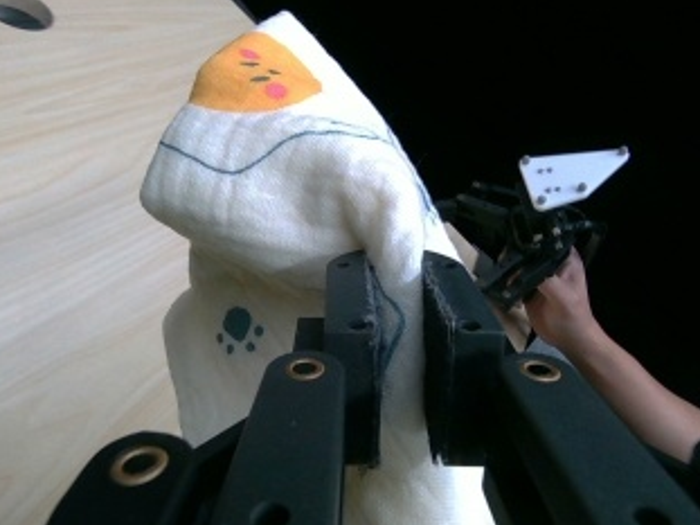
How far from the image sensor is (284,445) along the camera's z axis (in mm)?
57

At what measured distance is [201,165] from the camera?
0.387ft

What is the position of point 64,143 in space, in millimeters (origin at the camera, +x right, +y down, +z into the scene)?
(-195, -82, 332)

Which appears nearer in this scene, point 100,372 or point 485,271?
point 100,372

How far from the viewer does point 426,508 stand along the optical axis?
9.2 centimetres

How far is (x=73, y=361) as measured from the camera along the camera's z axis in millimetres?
260

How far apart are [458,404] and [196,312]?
0.107m

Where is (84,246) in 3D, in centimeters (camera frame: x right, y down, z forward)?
(-16.4, -1.0, 29.9)

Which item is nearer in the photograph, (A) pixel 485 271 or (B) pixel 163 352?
(B) pixel 163 352

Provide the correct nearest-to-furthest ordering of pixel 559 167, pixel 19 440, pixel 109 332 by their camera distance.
pixel 19 440 → pixel 109 332 → pixel 559 167

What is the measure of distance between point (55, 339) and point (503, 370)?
26.3cm

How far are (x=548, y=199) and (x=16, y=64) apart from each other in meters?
0.410

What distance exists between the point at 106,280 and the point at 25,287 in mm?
43

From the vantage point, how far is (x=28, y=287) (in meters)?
0.268

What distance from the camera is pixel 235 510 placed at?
0.160 ft

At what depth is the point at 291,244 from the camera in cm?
11.5

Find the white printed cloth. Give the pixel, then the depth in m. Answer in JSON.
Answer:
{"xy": [277, 217], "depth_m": 0.115}

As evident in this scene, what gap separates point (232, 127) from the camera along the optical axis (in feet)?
0.395
